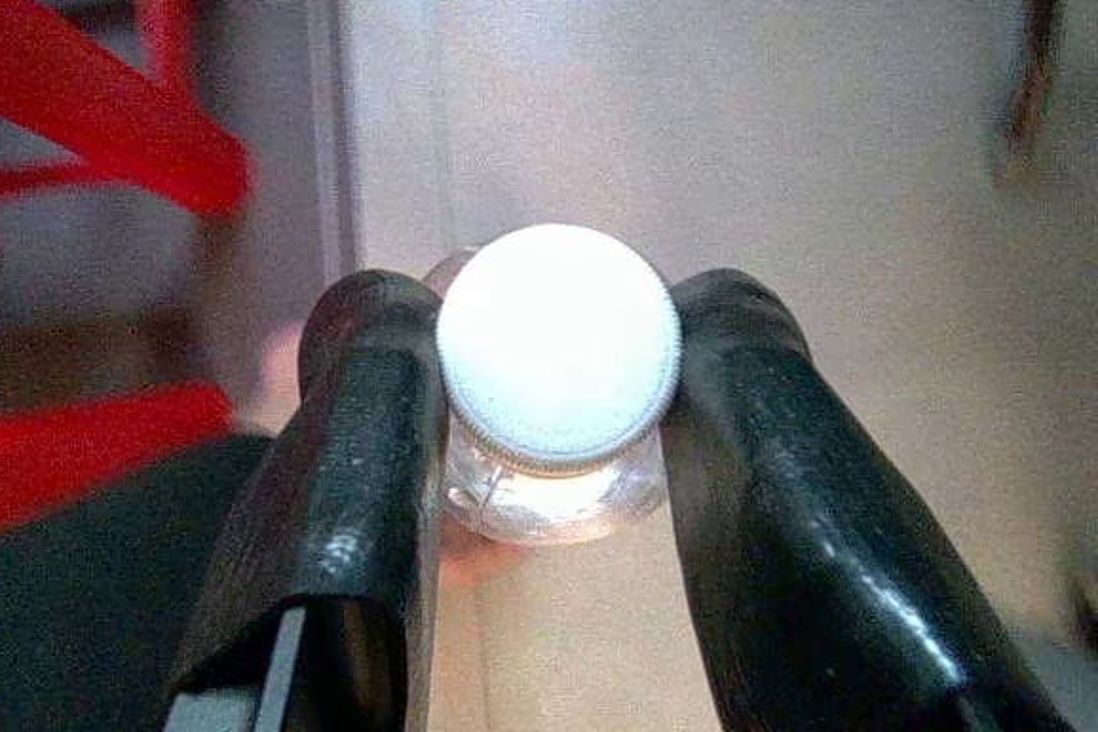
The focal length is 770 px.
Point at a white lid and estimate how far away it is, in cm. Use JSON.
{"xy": [555, 341], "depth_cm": 8.6}
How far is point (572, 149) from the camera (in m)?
0.74
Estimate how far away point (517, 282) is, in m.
0.09
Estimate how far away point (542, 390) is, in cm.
8.5
